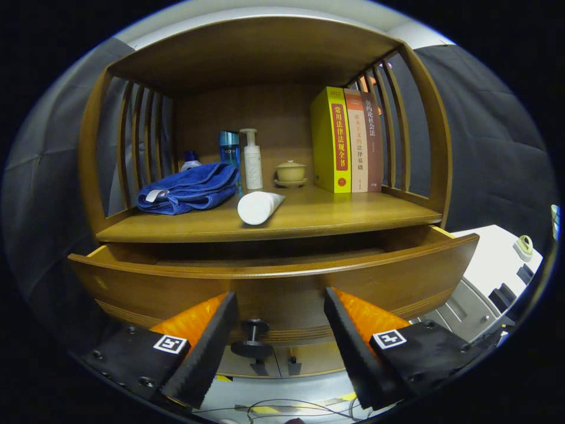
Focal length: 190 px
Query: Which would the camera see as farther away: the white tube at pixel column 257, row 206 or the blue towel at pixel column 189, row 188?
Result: blue towel
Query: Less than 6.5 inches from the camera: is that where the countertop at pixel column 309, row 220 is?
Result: No.
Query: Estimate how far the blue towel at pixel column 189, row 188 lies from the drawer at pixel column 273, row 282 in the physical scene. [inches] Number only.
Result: 9.1
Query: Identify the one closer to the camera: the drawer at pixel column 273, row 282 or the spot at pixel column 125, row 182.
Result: drawer at pixel column 273, row 282
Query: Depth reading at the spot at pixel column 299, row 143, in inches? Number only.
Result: 19.5
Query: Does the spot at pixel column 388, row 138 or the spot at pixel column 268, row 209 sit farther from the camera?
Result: spot at pixel column 388, row 138
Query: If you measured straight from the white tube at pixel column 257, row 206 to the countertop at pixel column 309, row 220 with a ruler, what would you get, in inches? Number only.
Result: 2.4
